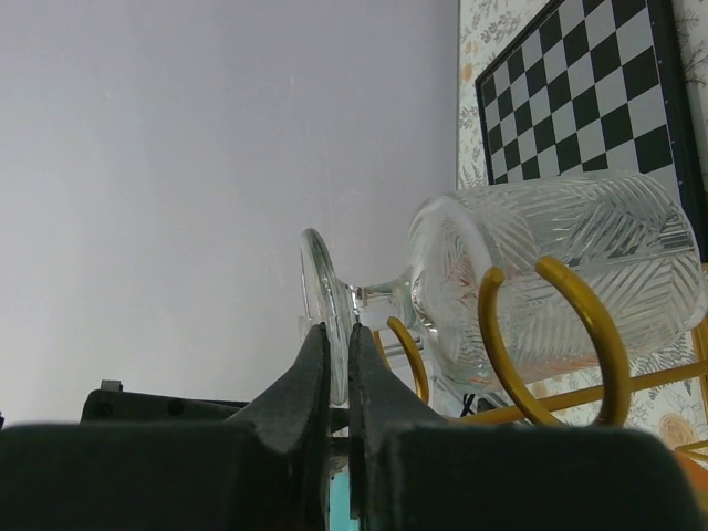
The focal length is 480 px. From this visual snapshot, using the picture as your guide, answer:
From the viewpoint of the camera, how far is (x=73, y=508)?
3.0cm

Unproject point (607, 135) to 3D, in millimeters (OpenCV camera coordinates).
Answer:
(252, -129, 479)

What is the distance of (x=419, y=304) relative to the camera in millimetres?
169

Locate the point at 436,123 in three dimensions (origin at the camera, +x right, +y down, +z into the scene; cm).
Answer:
(15.7, -27.1, 91.9)

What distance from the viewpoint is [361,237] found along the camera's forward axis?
93.0cm

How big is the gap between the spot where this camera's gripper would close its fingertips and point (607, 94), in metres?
0.45

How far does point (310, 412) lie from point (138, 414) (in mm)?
173

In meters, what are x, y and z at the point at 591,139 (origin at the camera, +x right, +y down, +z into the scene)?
(0.247, -0.131, 0.501)

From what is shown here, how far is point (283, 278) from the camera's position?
2.989 feet

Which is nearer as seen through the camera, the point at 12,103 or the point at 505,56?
the point at 505,56

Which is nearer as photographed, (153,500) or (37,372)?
(153,500)

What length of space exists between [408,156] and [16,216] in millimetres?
695

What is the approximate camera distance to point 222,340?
2.979ft

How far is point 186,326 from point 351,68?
0.56 m

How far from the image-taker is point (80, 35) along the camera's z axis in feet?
2.46

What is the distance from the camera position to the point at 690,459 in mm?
432

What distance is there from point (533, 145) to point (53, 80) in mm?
739

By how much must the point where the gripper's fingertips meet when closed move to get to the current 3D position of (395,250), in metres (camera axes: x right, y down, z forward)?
(0.086, -0.049, 0.804)

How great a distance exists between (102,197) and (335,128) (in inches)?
16.72

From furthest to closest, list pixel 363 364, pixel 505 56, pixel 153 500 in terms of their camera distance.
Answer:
pixel 505 56 > pixel 363 364 > pixel 153 500

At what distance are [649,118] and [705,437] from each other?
11.27 inches

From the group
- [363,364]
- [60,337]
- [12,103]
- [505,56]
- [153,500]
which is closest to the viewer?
[153,500]

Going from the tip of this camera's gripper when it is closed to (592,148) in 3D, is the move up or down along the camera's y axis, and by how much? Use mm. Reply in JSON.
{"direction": "up", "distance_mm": 141}

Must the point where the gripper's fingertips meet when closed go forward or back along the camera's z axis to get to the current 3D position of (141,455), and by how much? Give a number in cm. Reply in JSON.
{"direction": "back", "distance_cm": 11.7}

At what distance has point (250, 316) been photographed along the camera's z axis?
0.91 metres

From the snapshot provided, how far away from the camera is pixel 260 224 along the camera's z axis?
88.0 cm

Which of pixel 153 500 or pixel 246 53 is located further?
pixel 246 53
